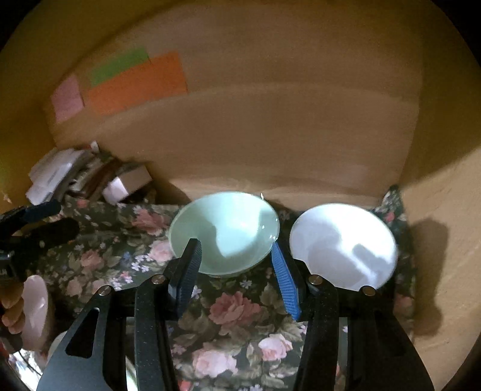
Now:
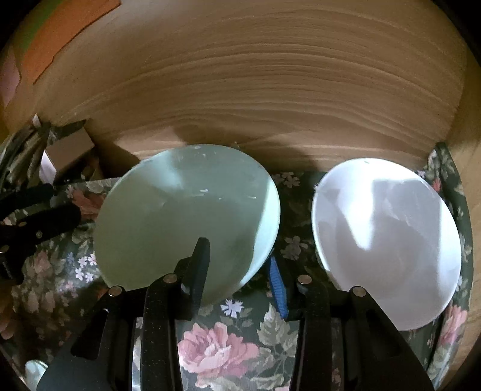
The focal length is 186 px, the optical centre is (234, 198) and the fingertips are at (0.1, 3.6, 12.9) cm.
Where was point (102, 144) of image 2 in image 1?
[158, 180]
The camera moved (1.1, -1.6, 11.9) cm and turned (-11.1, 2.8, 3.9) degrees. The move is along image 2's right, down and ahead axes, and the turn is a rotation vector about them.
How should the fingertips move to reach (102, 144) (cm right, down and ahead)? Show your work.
In image 1: (158, 180)
Lens distortion: too large to triangulate
Estimated depth: about 18.9 cm
Right of the camera: about -17.2 cm
Down from the camera: about -7.0 cm
From the fingertips = (right, down, depth) - fingertips = (-17.2, -7.0, 18.9) - (0.1, 3.6, 12.9) = (-17.3, -10.6, 6.0) cm
Would the fingertips close on that exact spot? no
